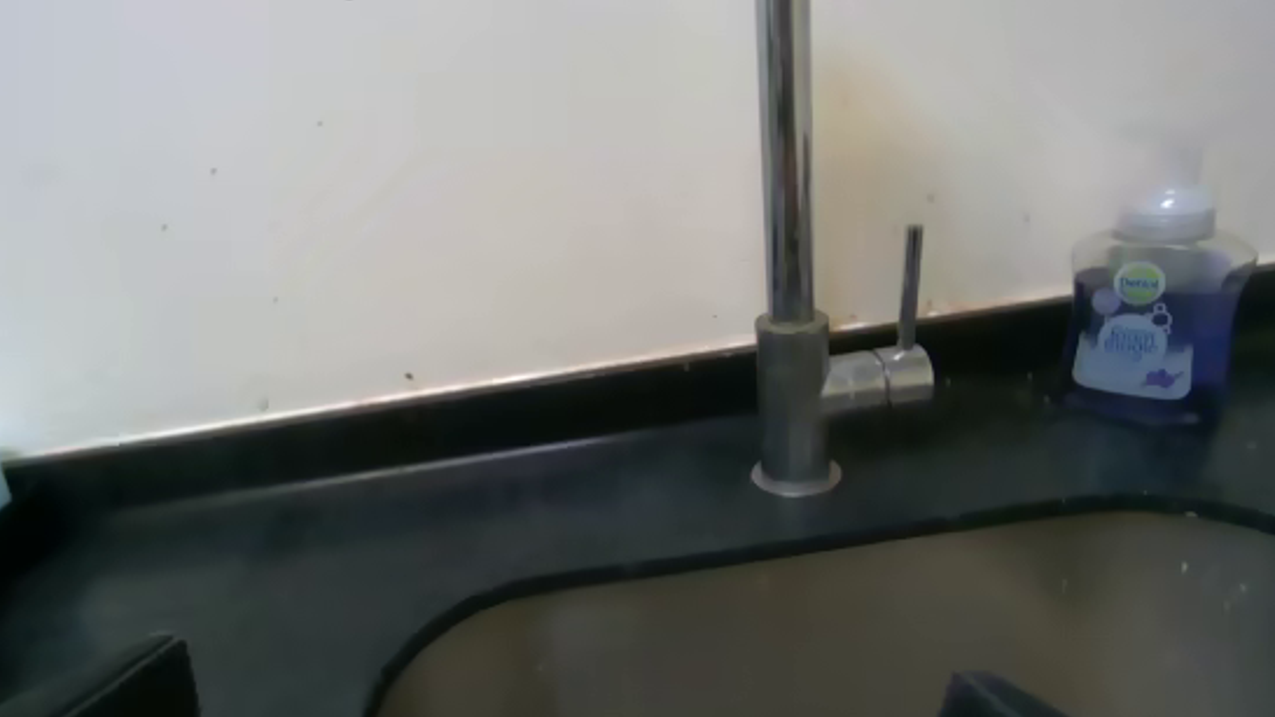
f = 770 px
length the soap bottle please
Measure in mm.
124 mm
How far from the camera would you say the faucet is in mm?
392 mm
